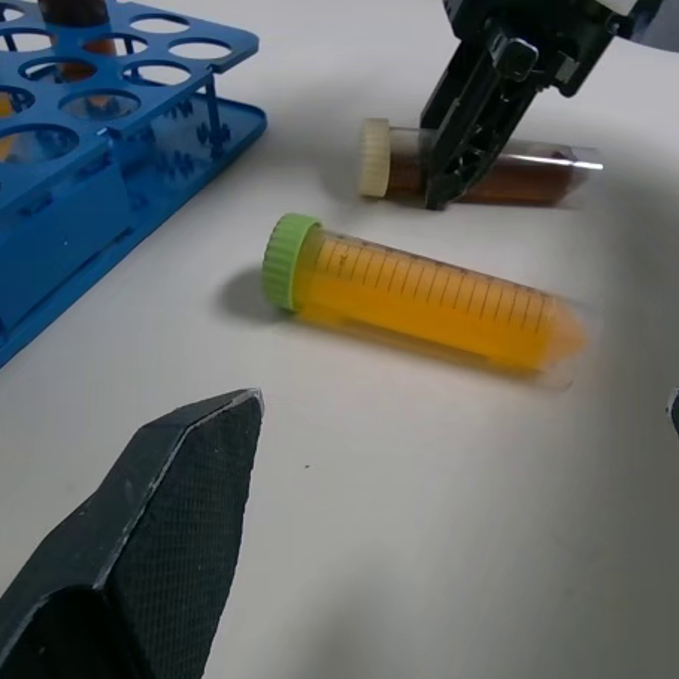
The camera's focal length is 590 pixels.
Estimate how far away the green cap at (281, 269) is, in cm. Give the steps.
Actual size ≈ 3.1 cm
Endpoints: (272, 301), (299, 215)
Size in the image = √((299 - 272)² + (301 - 215)²) = 90 px
Distance = focal length · actual size / size in the image = 590 · 3.1 / 90 = 20.3 cm
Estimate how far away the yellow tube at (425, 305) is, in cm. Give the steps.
Actual size ≈ 11.0 cm
Endpoints: (265, 256), (579, 354)
Size in the image = √((579 - 265)² + (354 - 256)²) = 329 px
Distance = focal length · actual size / size in the image = 590 · 11.0 / 329 = 19.7 cm
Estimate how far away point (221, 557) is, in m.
0.081
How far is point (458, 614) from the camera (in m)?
0.144
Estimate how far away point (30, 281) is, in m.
0.184
